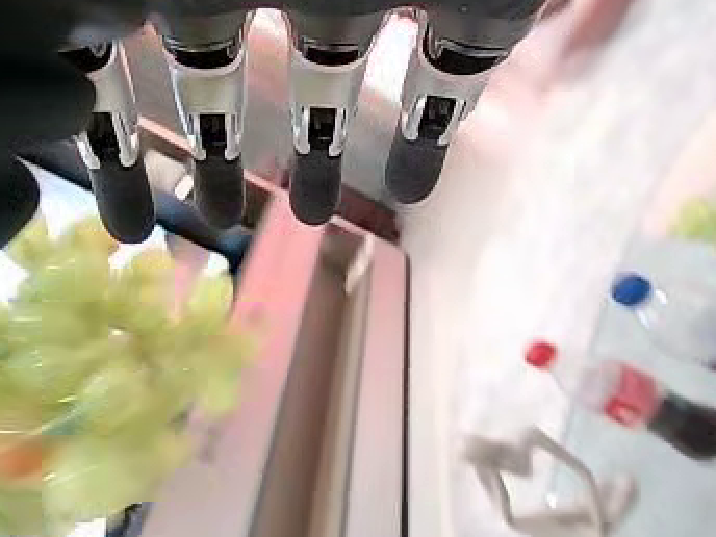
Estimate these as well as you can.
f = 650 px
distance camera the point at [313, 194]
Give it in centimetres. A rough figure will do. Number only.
19
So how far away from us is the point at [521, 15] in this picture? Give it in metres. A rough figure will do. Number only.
0.11
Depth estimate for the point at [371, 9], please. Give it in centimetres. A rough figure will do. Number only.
10
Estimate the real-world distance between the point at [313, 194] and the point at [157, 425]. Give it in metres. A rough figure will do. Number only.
0.08
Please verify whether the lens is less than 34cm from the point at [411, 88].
yes
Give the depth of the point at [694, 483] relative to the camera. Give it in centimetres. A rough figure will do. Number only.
70
